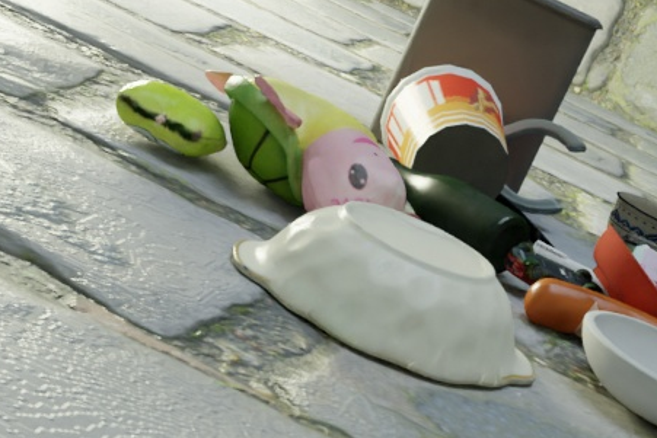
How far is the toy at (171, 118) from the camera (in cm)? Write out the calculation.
Edges: (119, 89), (225, 146)
Physical span ≈ 9.5 cm
Span in the image = sqrt((225 - 119)^2 + (146 - 89)^2) = 120 px
Focal length ≈ 1340 px
Depth = focal length * physical span / span in the image = 1340 * 9.5 / 120 = 106.1 cm
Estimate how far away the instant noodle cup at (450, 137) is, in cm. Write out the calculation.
Edges: (377, 126), (504, 126)
Physical span ≈ 12.4 cm
Span in the image = 504 - 377 = 127 px
Depth = focal length * physical span / span in the image = 1340 * 12.4 / 127 = 130.8 cm
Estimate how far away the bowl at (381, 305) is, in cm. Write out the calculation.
Edges: (235, 246), (534, 381)
Physical span ≈ 21.6 cm
Span in the image = sqrt((534 - 235)^2 + (381 - 246)^2) = 328 px
Depth = focal length * physical span / span in the image = 1340 * 21.6 / 328 = 88.2 cm
